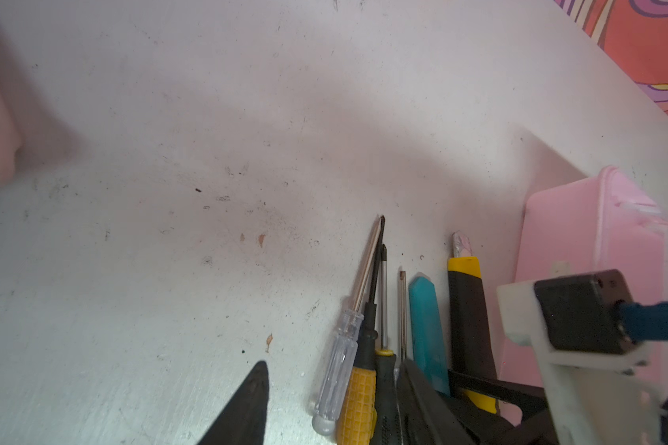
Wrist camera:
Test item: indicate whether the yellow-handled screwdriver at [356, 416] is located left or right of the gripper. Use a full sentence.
From the hand's current position, the yellow-handled screwdriver at [356, 416] is to the right.
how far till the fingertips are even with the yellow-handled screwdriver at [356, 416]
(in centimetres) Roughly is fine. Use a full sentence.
The axial distance from the jaws to the yellow-handled screwdriver at [356, 416] is 4 centimetres.
